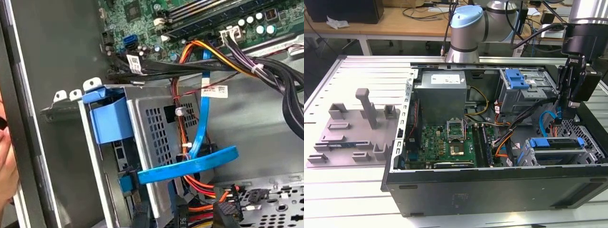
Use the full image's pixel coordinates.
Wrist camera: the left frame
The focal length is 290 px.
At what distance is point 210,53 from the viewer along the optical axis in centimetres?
27.2

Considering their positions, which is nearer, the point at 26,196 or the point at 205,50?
the point at 26,196

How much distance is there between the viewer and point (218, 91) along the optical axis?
265 millimetres

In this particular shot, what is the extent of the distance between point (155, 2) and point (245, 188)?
237 millimetres

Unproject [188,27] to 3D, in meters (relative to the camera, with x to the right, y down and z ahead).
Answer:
(0.038, -0.090, 0.291)

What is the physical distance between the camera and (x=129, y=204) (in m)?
0.210

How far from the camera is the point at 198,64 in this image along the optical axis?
0.258 metres

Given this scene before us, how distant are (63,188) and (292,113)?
199 mm

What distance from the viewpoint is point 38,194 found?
0.226 m

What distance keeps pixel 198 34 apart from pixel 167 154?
0.142 meters

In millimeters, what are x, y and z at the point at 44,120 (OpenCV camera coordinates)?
(-99, 6, 266)

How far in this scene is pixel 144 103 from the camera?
0.743 ft

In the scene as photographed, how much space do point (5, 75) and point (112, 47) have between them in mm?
159

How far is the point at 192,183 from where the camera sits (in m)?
0.244

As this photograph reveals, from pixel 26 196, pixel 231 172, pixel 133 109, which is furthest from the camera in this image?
pixel 231 172

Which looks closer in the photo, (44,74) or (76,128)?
(44,74)

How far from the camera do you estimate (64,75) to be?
0.949ft
